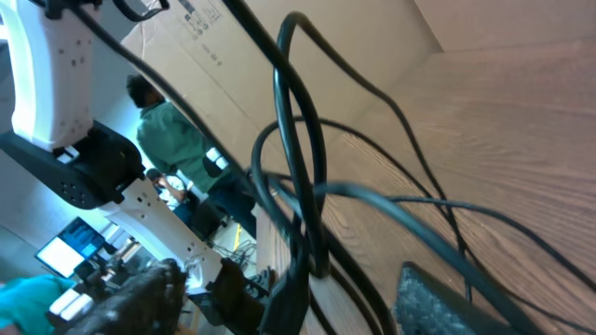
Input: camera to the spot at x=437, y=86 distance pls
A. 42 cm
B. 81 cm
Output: B
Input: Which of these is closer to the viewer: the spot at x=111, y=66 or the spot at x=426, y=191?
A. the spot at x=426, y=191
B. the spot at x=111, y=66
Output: A
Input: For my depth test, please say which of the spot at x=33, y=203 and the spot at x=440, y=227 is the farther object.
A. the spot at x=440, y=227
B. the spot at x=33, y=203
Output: B
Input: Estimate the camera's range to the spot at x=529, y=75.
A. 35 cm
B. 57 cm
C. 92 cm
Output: B
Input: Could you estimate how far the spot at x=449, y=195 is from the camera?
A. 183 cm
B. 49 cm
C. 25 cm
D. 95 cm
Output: B
